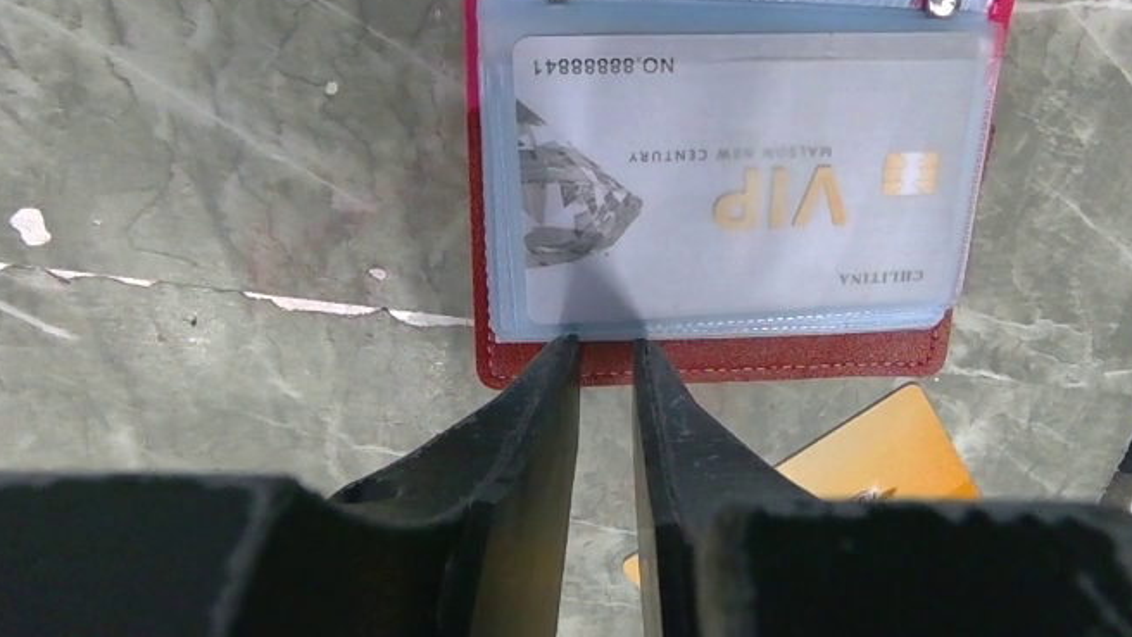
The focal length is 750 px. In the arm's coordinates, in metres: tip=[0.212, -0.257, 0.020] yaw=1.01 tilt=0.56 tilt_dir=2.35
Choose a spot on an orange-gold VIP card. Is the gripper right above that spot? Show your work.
Orange-gold VIP card: pixel (884, 454)
Spot straight below the gripper: (605, 352)
Offset right in the picture ≈ 0.071 m
Offset up in the picture ≈ -0.037 m
Picture right, in the arm's axes = (cos(yaw), sin(yaw)) = (cos(1.01), sin(1.01)) = (0.532, 0.847)
Picture up, in the arm's axes = (-sin(yaw), cos(yaw)) = (-0.847, 0.532)
Move = offset right × picture right + offset up × picture up = 0.071 × (0.532, 0.847) + (-0.037) × (-0.847, 0.532) = (0.069, 0.040) m
New position = tip + move = (0.212, -0.257) + (0.069, 0.040) = (0.281, -0.217) m
Length of the move = √(0.069² + 0.040²) = 0.080 m
Lined up (within 0.02 m)? 0.080 ≥ 0.02, so no
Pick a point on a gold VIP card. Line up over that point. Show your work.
Gold VIP card: pixel (748, 164)
Spot straight below the gripper: (605, 352)
Offset right in the picture ≈ 0.026 m
Offset up in the picture ≈ 0.039 m
Picture right, in the arm's axes = (cos(yaw), sin(yaw)) = (cos(1.01), sin(1.01)) = (0.532, 0.847)
Picture up, in the arm's axes = (-sin(yaw), cos(yaw)) = (-0.847, 0.532)
Move = offset right × picture right + offset up × picture up = 0.026 × (0.532, 0.847) + 0.039 × (-0.847, 0.532) = (-0.019, 0.043) m
New position = tip + move = (0.212, -0.257) + (-0.019, 0.043) = (0.193, -0.214) m
Length of the move = √((-0.019)² + 0.043²) = 0.047 m
Already lined up (within 0.02 m)? 0.047 ≥ 0.02, so no
